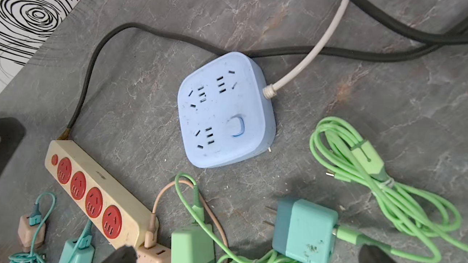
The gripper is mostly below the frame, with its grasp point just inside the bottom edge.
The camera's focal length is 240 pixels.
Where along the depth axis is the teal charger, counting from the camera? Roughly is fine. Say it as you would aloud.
One hundred ninety-one millimetres.

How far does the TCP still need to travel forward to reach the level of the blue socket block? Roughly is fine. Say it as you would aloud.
One hundred fifty-one millimetres.

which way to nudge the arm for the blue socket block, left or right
Left.

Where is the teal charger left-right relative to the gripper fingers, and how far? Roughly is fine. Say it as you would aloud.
Forty-six millimetres right.

